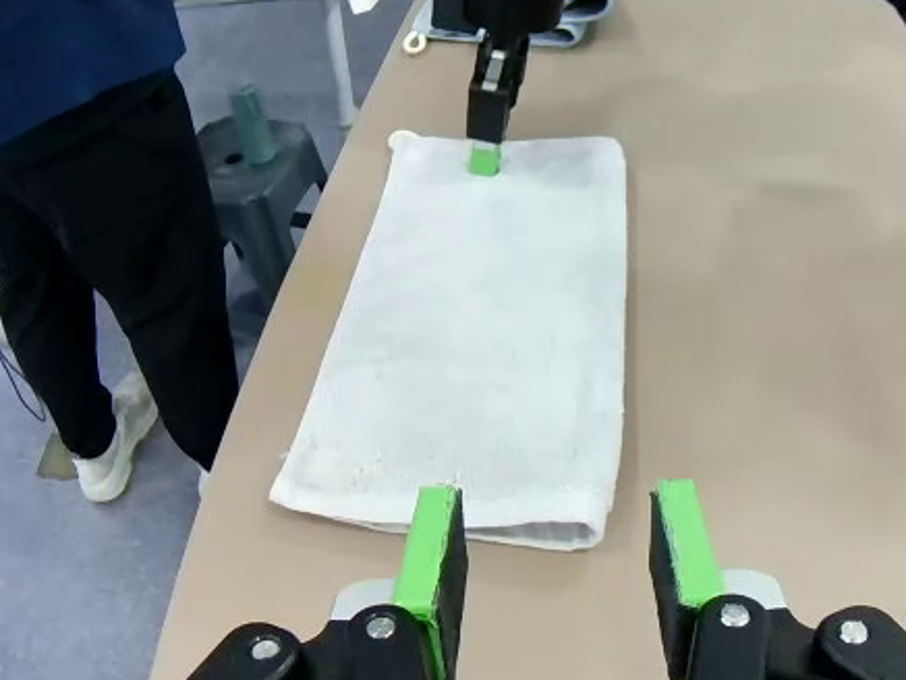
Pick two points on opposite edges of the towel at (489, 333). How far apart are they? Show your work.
Real span: about 18.8 cm
Endpoints: (340, 315), (622, 349)
Span in the image = sqrt((622 - 340)^2 + (349 - 315)^2) = 284 px
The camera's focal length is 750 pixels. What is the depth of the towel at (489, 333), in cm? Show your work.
Depth = focal length * real span / span in the image = 750 * 18.8 / 284 = 49.6 cm
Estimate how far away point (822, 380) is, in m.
0.468
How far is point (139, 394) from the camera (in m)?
1.398
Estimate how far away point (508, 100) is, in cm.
51.3
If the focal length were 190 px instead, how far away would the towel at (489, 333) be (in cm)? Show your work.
Depth = focal length * real span / span in the image = 190 * 18.8 / 284 = 12.6 cm
